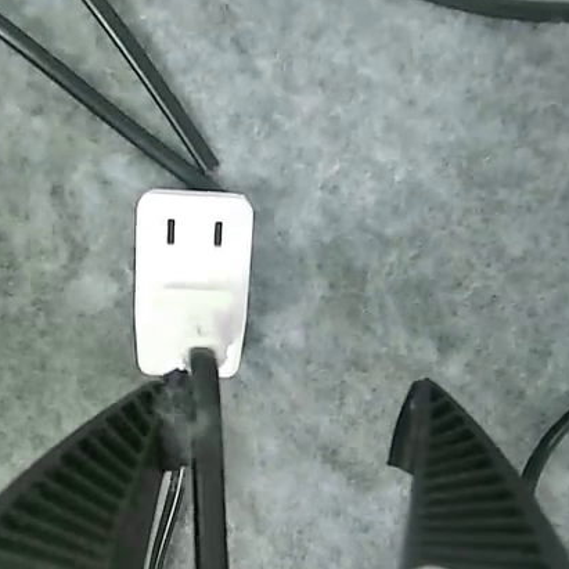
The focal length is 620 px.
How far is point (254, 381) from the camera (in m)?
0.187
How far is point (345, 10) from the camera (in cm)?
17.4
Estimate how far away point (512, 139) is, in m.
0.181
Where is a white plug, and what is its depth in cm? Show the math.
Pixel: (194, 236)
Endpoints: (134, 282), (248, 284)
Apparent span = sqrt((248 - 134)^2 + (284 - 282)^2) = 114 px
Actual span ≈ 3.0 cm
Depth = focal length * actual span / apparent span = 620 * 3.0 / 114 = 16.3 cm
